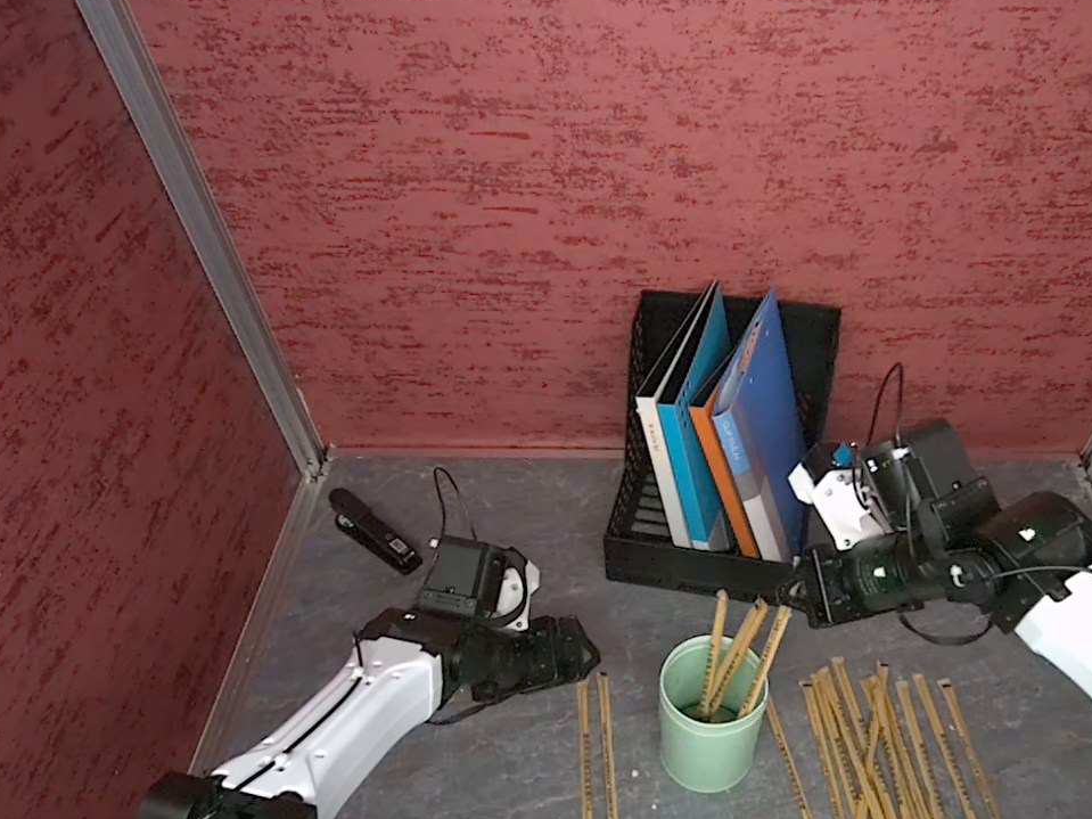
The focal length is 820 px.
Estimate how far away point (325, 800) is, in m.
0.486
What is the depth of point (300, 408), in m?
1.187
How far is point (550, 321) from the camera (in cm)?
107.7
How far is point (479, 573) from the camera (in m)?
0.722
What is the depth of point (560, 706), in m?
0.972
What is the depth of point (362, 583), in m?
1.081
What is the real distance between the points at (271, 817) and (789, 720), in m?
0.634
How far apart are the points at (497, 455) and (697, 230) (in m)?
0.469
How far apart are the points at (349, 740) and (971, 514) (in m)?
0.434
